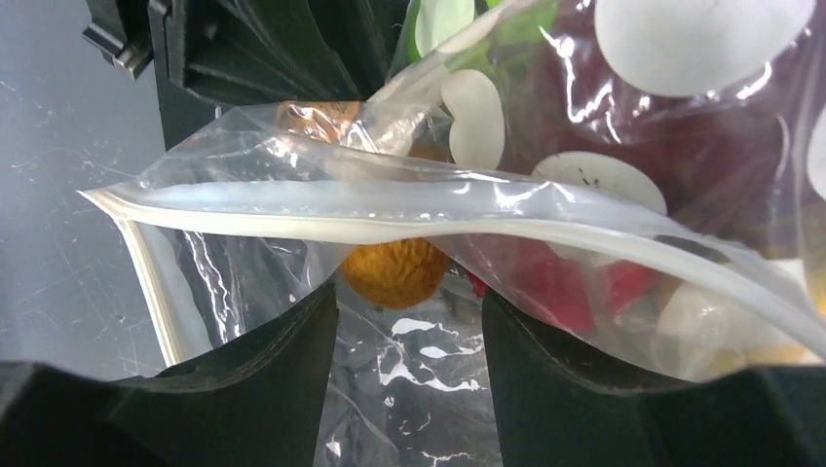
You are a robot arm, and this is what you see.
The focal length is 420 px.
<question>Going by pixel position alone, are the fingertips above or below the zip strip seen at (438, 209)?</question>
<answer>Below.</answer>
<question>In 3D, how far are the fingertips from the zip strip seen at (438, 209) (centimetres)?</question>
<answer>5.9 centimetres.</answer>
